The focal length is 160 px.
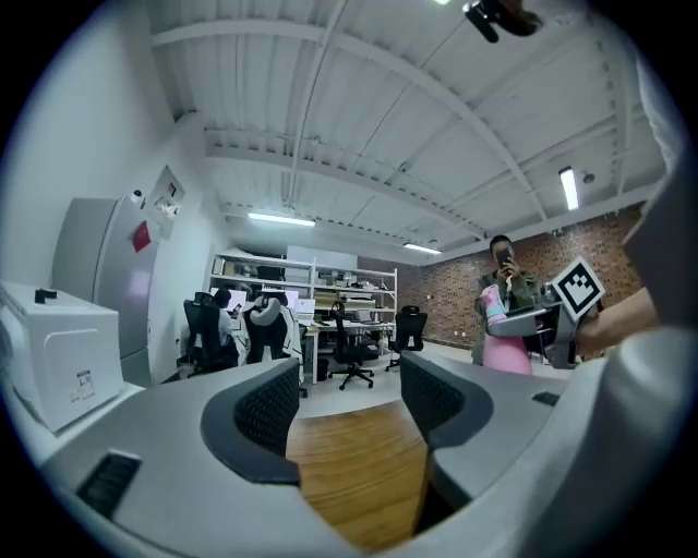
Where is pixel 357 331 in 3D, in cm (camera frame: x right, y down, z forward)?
(12.3, 97.5, 279.0)

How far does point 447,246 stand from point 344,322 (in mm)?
3772

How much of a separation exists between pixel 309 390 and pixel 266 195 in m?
3.129

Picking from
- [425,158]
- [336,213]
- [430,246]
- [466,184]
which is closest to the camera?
[425,158]

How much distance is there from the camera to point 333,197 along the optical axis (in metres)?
2.724

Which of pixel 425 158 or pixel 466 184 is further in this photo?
pixel 466 184

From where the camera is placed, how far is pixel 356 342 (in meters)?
2.543

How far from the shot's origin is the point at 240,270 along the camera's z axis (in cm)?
308.1

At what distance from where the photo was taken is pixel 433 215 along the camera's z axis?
8.816 ft

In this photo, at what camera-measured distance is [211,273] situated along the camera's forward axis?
2416mm

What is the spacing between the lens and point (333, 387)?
1.891 m

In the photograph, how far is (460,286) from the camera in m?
3.926

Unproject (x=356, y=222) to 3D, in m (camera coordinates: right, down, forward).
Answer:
(0.133, -1.194, 3.577)

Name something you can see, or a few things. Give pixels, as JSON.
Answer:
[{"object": "pink bottle", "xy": [507, 348]}]

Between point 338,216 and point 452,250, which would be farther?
point 452,250

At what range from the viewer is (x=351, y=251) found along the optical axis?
420.6 cm

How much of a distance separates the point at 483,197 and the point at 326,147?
2.679 metres

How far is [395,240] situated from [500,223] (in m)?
2.609
